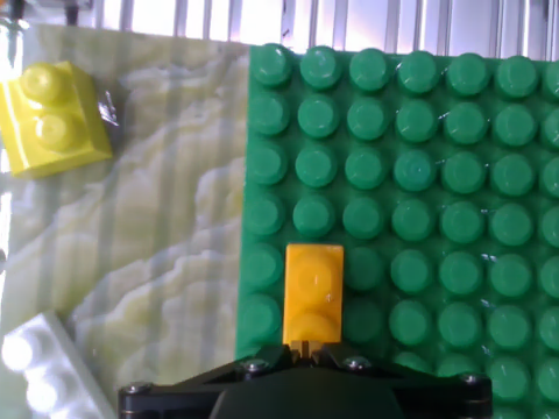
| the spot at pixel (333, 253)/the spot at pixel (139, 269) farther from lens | the spot at pixel (139, 269) |
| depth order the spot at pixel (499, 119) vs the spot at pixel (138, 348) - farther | the spot at pixel (138, 348) |
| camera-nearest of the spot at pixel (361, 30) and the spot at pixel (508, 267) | the spot at pixel (508, 267) |
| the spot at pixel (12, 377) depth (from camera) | 0.392 metres |
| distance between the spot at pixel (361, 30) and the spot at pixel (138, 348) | 0.286 metres |
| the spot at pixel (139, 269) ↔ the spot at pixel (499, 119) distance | 0.269 metres |
